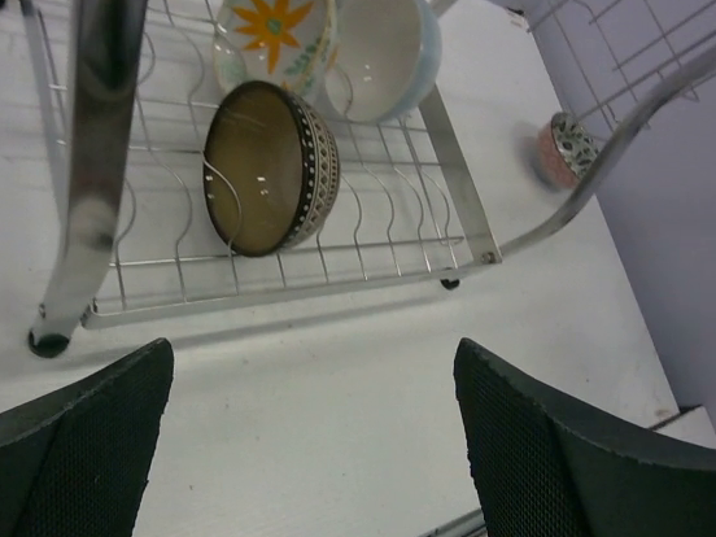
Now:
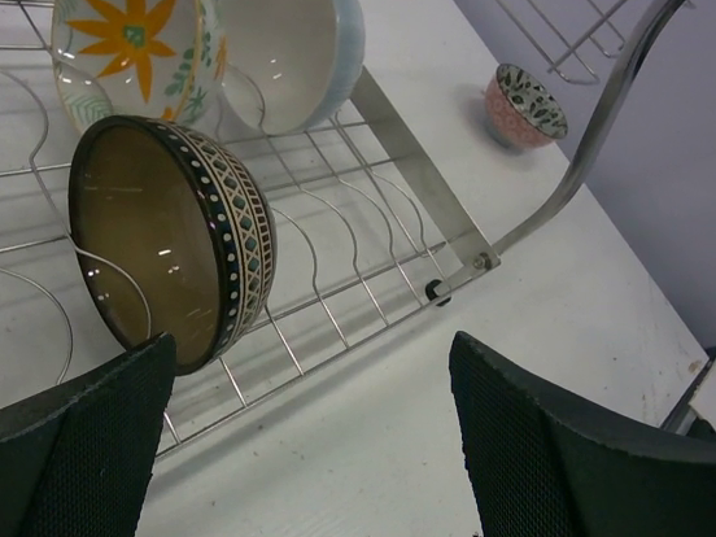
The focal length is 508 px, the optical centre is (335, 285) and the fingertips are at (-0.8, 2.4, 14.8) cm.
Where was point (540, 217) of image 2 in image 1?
[540, 232]
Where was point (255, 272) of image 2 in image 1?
[318, 211]
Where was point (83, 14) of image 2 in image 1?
[244, 4]
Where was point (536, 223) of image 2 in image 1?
[536, 237]
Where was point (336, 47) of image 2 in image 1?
[415, 67]
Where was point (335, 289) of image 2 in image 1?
[369, 244]
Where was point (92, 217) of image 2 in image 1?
[222, 144]
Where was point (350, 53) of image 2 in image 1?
[424, 75]
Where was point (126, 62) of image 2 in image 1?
[263, 44]
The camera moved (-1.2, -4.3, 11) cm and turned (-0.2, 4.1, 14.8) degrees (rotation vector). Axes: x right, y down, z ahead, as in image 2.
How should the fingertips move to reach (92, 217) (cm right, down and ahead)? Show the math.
Match in image 1: (222, 144)
Lens distortion: small
With the camera's turn undone = (222, 144) rotated by (0.2, -4.1, -14.8) degrees = (150, 178)
Shift in x = 150 − 92 = 58 px
Pixels from centre = 150 − 335 = -185 px
Depth = (focal length × move right − pixels from centre × move ahead) / shift = (508 × (-1.2) − (-185) × 11) / 58 = (-609.6 − (-2035)) / 58 = 1425.4 / 58 = 24.6 cm
Right of the camera = (x − centre x) × depth / focal length = (92 − 335) × 24.6 / 508 = -11.8 cm
Down from the camera = (y − centre y) × depth / focal length = (217 − 285) × 24.6 / 508 = -3.3 cm
Offset = (right, down, depth) − fingertips = (-11.8, -3.3, 24.6) − (-0.8, 2.4, 14.8) = (-11.0, -5.7, 9.8) cm
If I closed now, would that point be between the fingertips? no
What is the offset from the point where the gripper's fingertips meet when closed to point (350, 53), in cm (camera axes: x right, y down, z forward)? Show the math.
Match in image 1: (424, 75)
Lens distortion: small
With the camera's turn undone = (424, 75) rotated by (0.2, -4.1, -14.8) degrees = (331, 63)
Shift in x = 331 − 350 = -19 px
Pixels from centre = 331 − 335 = -4 px
Depth = (focal length × move right − pixels from centre × move ahead) / shift = (508 × (-1.2) − (-4) × 11) / (-19) = (-609.6 − (-44)) / (-19) = -565.6 / (-19) = 29.8 cm
Right of the camera = (x − centre x) × depth / focal length = (350 − 335) × 29.8 / 508 = 0.9 cm
Down from the camera = (y − centre y) × depth / focal length = (53 − 285) × 29.8 / 508 = -13.6 cm
Offset = (right, down, depth) − fingertips = (0.9, -13.6, 29.8) − (-0.8, 2.4, 14.8) = (1.7, -16.0, 15.0) cm
If I closed now, would that point be between the fingertips? no
